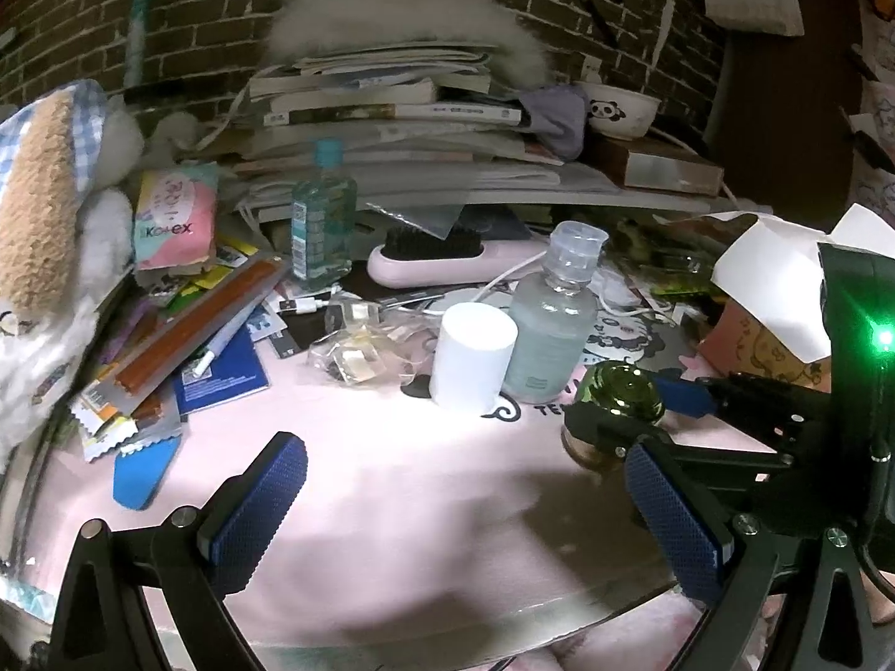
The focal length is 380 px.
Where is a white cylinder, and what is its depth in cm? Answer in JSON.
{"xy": [472, 356], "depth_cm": 18.5}
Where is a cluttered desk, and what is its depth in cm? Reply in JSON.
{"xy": [399, 503], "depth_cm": 16.0}
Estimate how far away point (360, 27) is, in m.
0.316
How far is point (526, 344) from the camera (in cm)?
20.0
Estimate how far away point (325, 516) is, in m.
0.147
